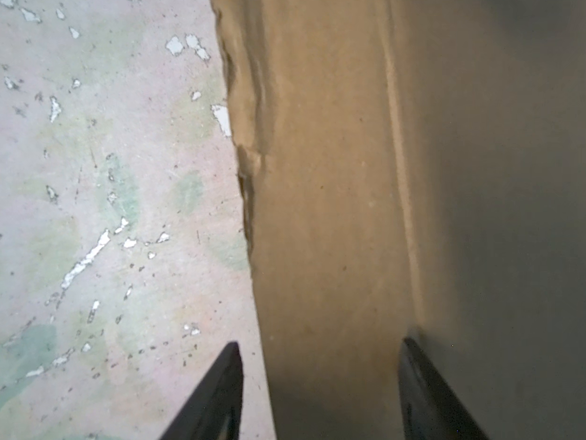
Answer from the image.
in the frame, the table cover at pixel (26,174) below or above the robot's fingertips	above
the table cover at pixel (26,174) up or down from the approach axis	up
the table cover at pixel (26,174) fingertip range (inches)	6.1
